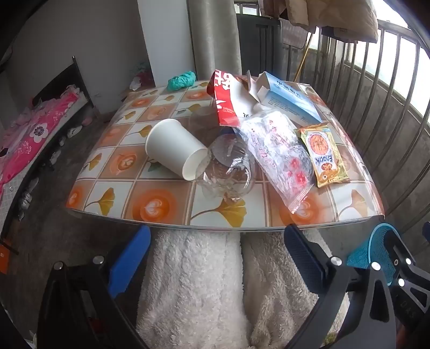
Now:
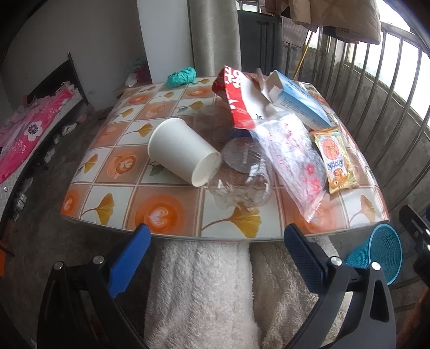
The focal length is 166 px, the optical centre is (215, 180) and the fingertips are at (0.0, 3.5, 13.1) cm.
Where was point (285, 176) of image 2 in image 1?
[267, 169]
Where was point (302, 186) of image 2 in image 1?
[286, 179]
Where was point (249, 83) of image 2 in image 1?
[239, 85]
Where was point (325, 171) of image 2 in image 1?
[312, 165]
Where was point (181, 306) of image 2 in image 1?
[170, 291]
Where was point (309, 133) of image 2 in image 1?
[296, 129]
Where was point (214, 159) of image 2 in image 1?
[203, 154]
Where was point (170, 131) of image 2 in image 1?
[164, 130]
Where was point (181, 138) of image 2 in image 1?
[173, 137]
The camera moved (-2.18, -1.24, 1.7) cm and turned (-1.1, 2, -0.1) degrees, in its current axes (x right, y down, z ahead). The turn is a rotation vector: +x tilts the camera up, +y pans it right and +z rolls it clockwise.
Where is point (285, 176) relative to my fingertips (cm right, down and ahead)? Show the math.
Match in image 1: (267, 169)
Lens distortion: too large to triangulate
Estimated depth ≈ 17.6 cm
Right of the camera ≈ 7.9 cm
Down from the camera ≈ -0.5 cm
Offset = (right, down, depth) - fingertips = (7.9, -0.5, 17.6) - (0.0, 3.5, 13.1) = (7.9, -4.0, 4.5) cm
If I closed now, would that point be between the fingertips? no
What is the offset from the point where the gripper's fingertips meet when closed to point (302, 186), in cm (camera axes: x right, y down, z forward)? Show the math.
Match in image 1: (286, 179)
Lens distortion: too large to triangulate
Estimated depth ≈ 17.8 cm
Right of the camera ≈ 10.4 cm
Down from the camera ≈ 0.7 cm
Offset = (right, down, depth) - fingertips = (10.4, 0.7, 17.8) - (0.0, 3.5, 13.1) = (10.4, -2.8, 4.7) cm
If I closed now, would that point be between the fingertips? no
